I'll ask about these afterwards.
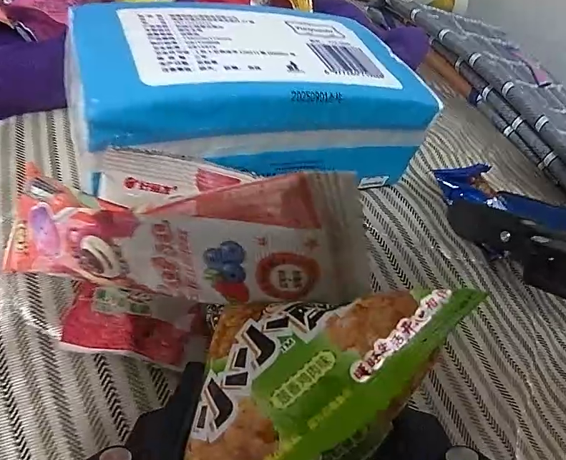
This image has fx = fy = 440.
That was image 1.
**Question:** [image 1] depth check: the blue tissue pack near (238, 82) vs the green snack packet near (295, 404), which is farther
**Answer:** The farther one is the blue tissue pack.

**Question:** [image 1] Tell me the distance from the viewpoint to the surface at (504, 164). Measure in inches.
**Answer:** That's 12.0 in.

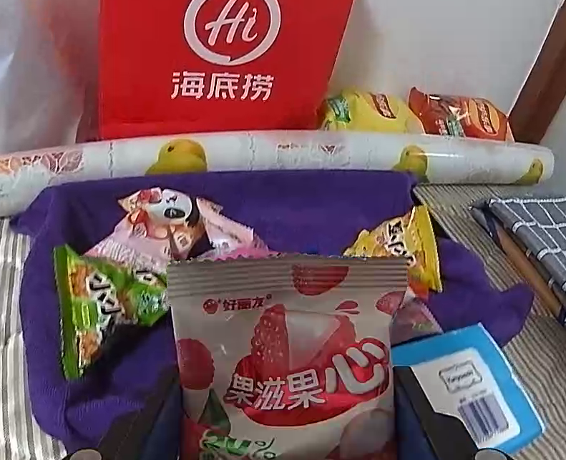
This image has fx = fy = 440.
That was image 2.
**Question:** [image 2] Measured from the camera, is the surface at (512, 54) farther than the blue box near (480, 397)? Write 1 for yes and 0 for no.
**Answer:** 1

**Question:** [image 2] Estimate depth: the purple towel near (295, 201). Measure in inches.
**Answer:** 15.9 in.

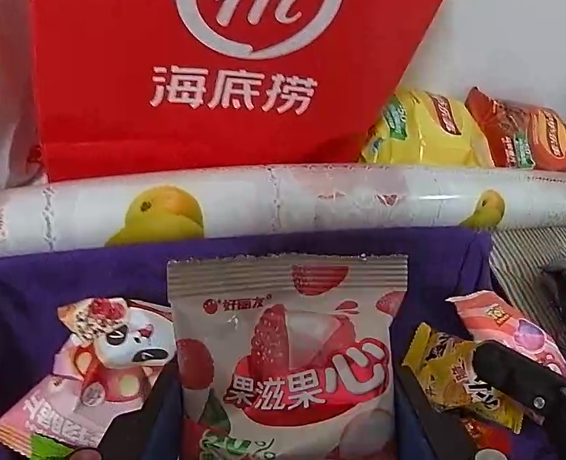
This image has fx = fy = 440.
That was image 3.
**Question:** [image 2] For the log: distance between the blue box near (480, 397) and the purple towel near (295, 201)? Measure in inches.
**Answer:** 9.5 in

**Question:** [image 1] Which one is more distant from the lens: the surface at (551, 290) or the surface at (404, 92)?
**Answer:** I think the surface at (404, 92).

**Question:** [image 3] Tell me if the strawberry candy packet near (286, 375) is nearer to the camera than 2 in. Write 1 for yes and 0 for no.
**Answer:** 0

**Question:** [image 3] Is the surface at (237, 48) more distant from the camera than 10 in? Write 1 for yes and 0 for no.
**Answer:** 0

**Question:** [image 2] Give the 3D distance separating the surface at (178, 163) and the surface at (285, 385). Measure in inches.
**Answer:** Just about 11.3 in.

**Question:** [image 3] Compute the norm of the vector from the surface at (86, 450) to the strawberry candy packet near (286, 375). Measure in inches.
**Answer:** I get 2.0 in.

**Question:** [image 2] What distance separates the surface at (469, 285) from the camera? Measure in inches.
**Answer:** Around 13.6 in.

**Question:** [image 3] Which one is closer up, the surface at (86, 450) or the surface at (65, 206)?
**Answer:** I'd say the surface at (86, 450).

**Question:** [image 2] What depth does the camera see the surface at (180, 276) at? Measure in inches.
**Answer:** It's roughly 4.0 in from the lens.

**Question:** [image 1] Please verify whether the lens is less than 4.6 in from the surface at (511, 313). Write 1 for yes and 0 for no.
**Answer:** 0

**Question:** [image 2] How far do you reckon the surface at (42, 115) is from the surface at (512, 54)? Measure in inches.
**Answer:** Roughly 27.0 in.

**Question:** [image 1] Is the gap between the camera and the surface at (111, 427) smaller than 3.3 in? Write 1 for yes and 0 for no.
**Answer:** 0

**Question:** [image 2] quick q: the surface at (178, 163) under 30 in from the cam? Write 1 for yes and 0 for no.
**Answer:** 1

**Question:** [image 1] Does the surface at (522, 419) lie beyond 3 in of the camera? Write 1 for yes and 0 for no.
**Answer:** 1

